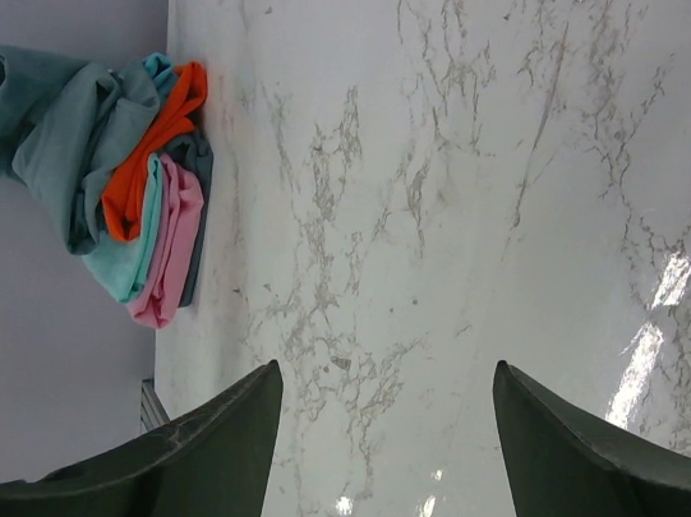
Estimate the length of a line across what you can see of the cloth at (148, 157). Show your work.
Physical span ~ 19.9 cm
Edges: (110, 234), (197, 64)
Span in the image = sqrt((197 - 110)**2 + (234 - 64)**2) = 191 px
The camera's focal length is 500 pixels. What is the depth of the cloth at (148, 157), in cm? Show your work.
Depth = focal length * physical span / span in the image = 500 * 19.9 / 191 = 52.1 cm
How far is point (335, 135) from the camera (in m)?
0.345
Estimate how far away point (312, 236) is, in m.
0.378
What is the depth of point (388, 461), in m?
0.324
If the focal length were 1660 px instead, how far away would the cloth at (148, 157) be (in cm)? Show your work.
Depth = focal length * physical span / span in the image = 1660 * 19.9 / 191 = 173.0 cm
